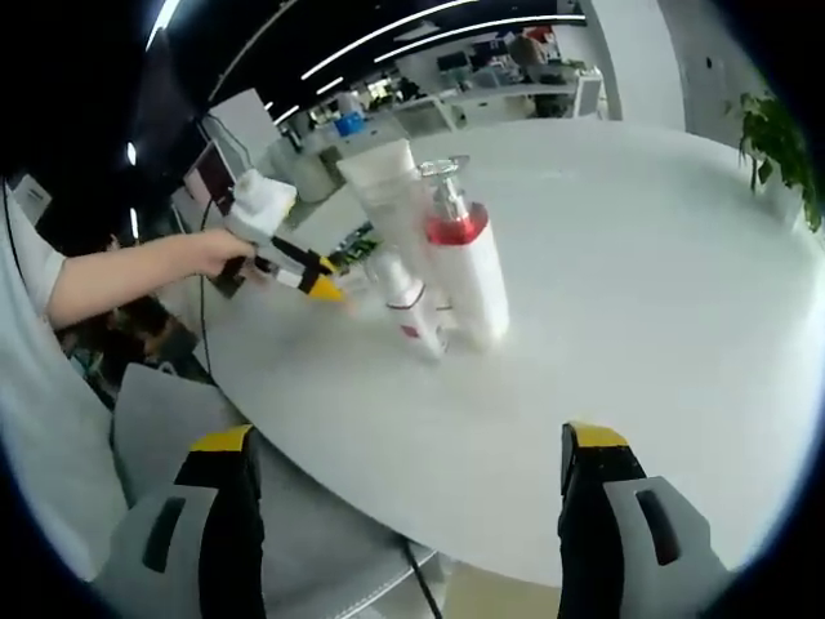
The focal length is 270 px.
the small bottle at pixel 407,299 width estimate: 3.2 cm.
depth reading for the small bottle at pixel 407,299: 20.0 cm.
